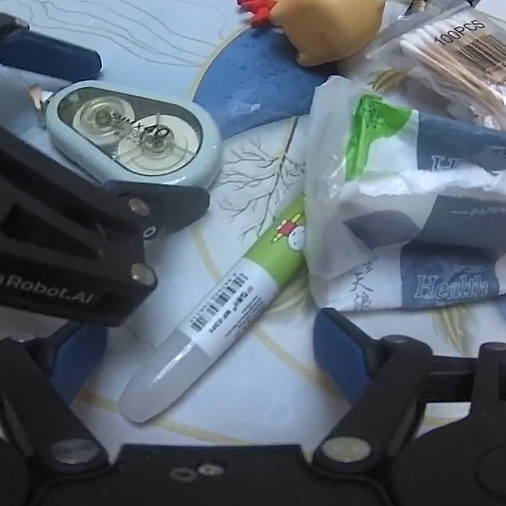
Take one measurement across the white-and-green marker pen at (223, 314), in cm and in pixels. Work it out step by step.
True span: about 1.8 cm
Edges: (204, 297), (244, 333)
Span in the image = sqrt((244 - 204)^2 + (333 - 297)^2) = 54 px
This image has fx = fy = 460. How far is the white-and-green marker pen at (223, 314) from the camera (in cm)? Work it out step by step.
Depth = focal length * true span / span in the image = 460 * 1.8 / 54 = 15.3 cm
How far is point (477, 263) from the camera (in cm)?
16.1
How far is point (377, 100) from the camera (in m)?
0.14
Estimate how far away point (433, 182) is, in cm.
13.5
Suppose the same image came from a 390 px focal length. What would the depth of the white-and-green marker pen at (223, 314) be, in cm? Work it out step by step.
Depth = focal length * true span / span in the image = 390 * 1.8 / 54 = 13.0 cm
